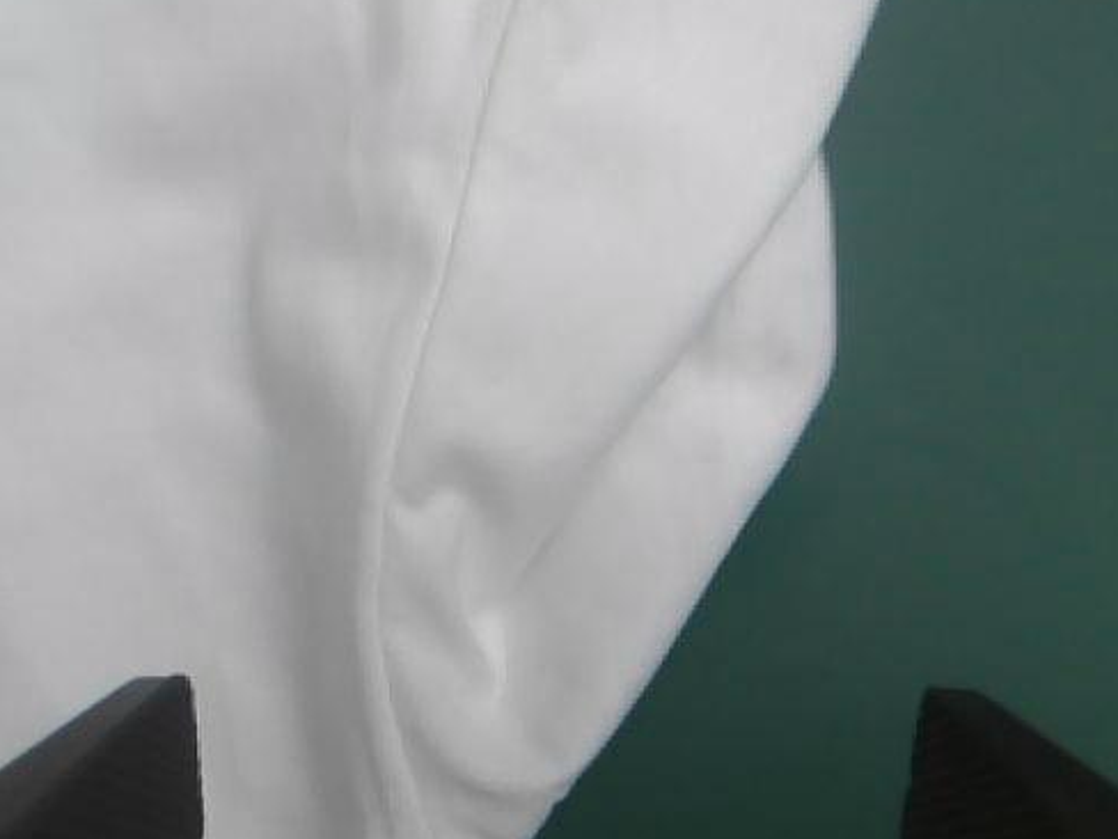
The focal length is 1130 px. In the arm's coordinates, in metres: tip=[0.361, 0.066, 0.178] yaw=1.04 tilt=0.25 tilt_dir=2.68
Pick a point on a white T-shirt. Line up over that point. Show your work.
White T-shirt: pixel (328, 344)
Going straight down, the gripper lands at: (558, 597)
Offset right in the picture: about -0.041 m
Offset up in the picture: about 0.044 m
Picture right, in the arm's axes = (cos(yaw), sin(yaw)) = (cos(1.04), sin(1.04)) = (0.506, 0.862)
Picture up, in the arm's axes = (-sin(yaw), cos(yaw)) = (-0.862, 0.506)
Move = offset right * picture right + offset up * picture up = -0.041 * (0.506, 0.862) + 0.044 * (-0.862, 0.506) = (-0.059, -0.013) m
New position = tip + move = (0.361, 0.066) + (-0.059, -0.013) = (0.302, 0.053) m
Distance to move = sqrt((-0.059)^2 + (-0.013)^2) = 0.060 m
Lined up before moving (within 0.02 m)? 0.060 >= 0.02, so no
